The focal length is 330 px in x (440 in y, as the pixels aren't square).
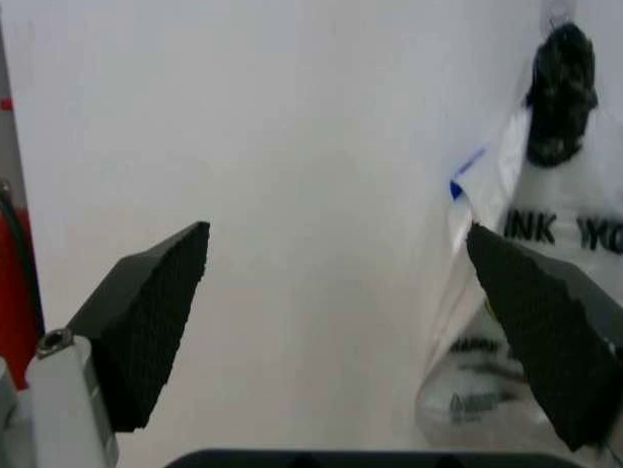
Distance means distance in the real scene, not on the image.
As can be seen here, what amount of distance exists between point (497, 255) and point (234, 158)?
16.79 inches

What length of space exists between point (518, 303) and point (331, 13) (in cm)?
42.1

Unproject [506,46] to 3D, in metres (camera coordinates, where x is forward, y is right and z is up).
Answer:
(0.433, 0.257, 0.185)

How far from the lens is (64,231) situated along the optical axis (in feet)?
1.742

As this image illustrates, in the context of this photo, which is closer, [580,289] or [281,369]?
[580,289]

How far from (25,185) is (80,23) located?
0.711ft

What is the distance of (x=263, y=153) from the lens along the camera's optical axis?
0.484 m

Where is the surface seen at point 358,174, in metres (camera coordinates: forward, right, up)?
(0.477, 0.068, 0.065)

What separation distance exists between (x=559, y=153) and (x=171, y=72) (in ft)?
1.759

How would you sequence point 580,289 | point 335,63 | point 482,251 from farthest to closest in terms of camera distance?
point 335,63 → point 482,251 → point 580,289

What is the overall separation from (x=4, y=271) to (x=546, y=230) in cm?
83.0

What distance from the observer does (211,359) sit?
1.789 ft

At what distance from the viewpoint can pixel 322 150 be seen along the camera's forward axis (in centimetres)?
47.6

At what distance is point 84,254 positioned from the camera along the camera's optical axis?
53.4 cm

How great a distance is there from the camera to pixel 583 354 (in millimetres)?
78

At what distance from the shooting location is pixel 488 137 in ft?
1.487

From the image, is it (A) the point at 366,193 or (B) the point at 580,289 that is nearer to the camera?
(B) the point at 580,289

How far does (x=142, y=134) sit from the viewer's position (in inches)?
19.46

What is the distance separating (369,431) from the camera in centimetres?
54.0

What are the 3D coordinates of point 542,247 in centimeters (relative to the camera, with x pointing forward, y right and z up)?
(44.8, 31.4, -1.3)

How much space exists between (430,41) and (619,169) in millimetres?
263

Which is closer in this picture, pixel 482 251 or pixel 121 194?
pixel 482 251

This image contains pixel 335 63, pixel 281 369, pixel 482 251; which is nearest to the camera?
pixel 482 251
